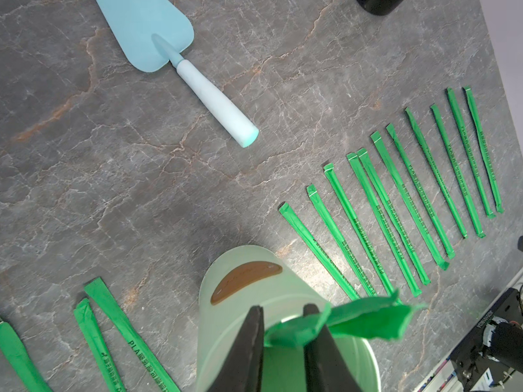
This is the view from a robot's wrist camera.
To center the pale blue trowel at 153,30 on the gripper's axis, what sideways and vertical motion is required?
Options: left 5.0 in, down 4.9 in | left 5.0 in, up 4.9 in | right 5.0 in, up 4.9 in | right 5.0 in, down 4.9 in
left 5.0 in, up 4.9 in
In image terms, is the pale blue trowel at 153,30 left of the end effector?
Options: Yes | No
Yes
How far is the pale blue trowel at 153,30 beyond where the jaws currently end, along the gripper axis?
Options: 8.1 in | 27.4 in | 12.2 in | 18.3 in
8.1 in
